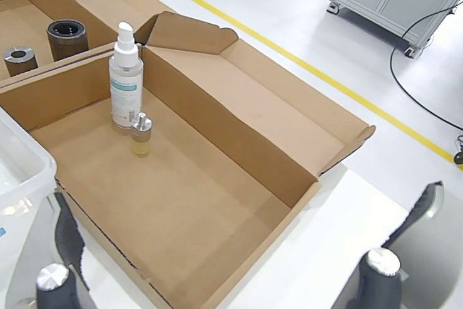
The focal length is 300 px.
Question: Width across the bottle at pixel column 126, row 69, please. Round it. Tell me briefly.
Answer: I'd put it at 0.04 m.

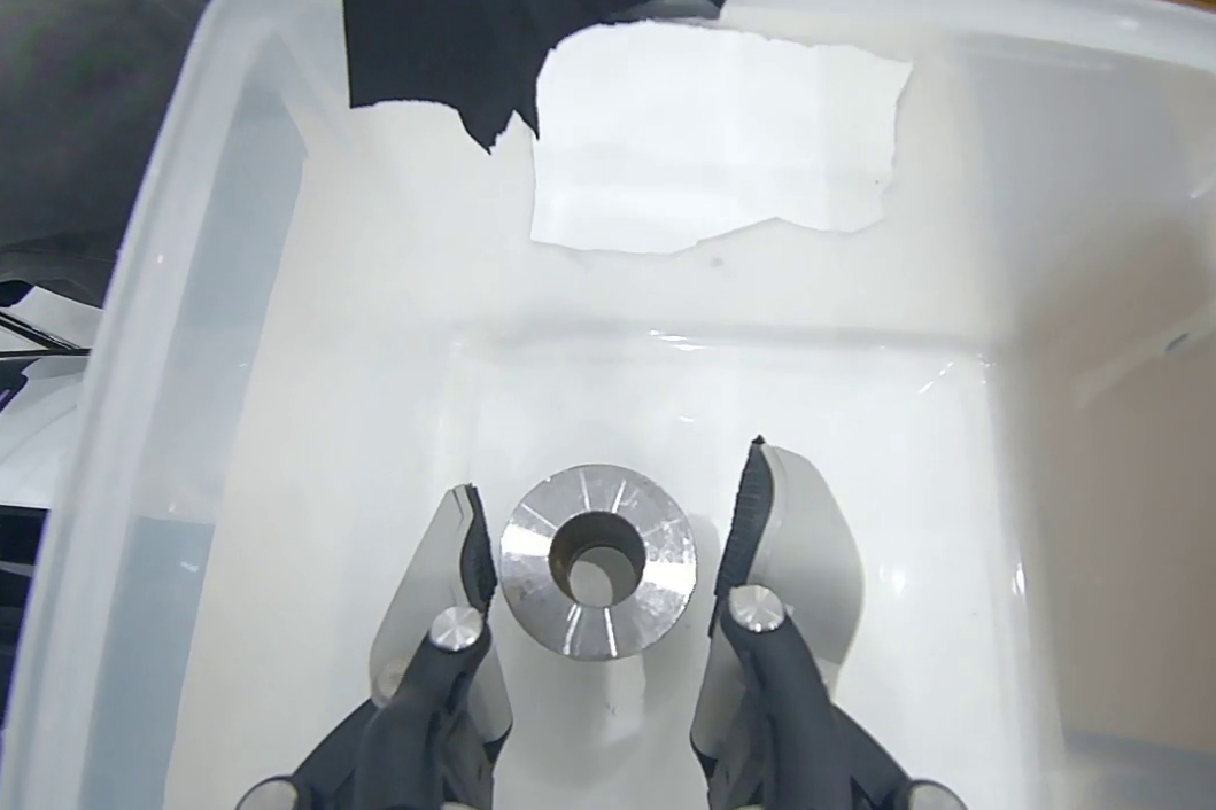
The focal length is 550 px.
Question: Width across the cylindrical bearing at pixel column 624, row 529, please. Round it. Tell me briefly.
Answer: I'd put it at 0.04 m.

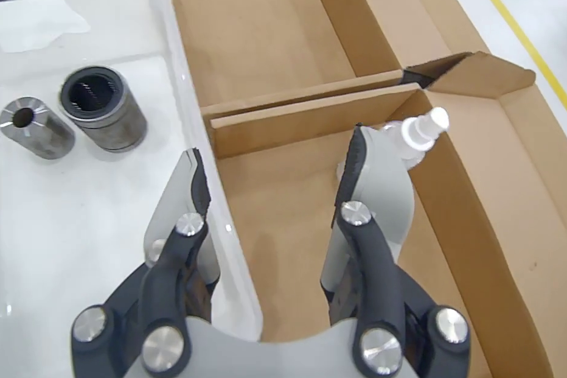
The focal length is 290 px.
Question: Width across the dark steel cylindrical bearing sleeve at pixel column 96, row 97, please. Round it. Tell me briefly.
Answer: I'd put it at 0.05 m.

